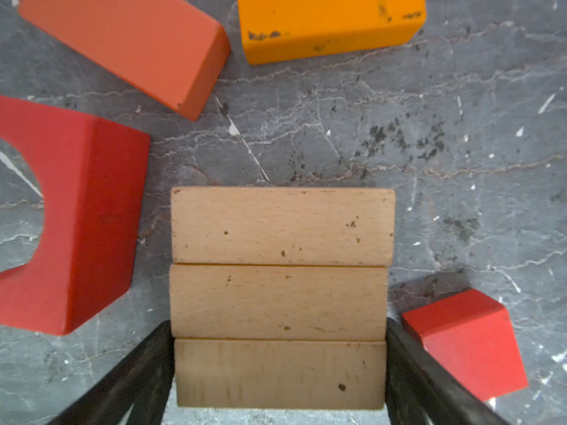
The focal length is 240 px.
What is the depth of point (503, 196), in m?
0.09
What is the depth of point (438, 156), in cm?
9.1
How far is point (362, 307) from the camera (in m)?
0.08
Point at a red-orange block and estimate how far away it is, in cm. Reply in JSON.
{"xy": [131, 48], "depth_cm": 7.5}
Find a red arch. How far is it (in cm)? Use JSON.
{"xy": [57, 221], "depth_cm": 6.6}
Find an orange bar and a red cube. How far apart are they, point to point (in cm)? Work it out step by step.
Orange bar: pixel (329, 26), depth ~ 7.4 cm
Red cube: pixel (466, 338), depth ~ 8.2 cm
Offset in the image plane ~ 10.7 cm
Depth offset = 8.2 - 7.4 = 0.8 cm
Total distance = sqrt(offset in the image plane**2 + depth offset**2) = sqrt(10.7**2 + 0.8**2) = 10.7 cm
